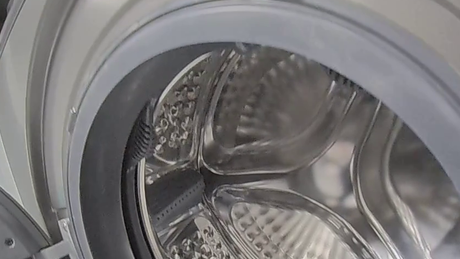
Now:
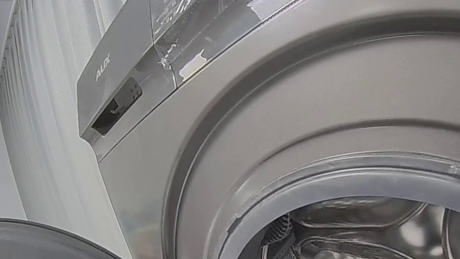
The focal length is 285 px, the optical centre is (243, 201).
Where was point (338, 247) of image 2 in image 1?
[251, 196]
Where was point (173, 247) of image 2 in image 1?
[42, 167]
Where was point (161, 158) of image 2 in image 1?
[24, 63]
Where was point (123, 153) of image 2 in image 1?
[2, 66]
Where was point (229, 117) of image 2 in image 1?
[71, 3]
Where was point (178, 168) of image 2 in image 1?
[35, 71]
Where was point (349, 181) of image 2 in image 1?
[156, 36]
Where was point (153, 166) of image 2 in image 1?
[19, 74]
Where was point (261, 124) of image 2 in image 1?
[93, 2]
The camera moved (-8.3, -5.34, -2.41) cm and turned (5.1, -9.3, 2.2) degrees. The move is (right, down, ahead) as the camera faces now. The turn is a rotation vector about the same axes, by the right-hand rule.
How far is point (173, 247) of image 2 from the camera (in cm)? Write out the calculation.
Match in image 1: (42, 167)
Lens distortion: too large to triangulate
Depth by eye: about 30.4 cm
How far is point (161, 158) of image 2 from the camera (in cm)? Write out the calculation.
Match in image 1: (24, 63)
Lens distortion: too large to triangulate
Depth by eye: about 25.5 cm
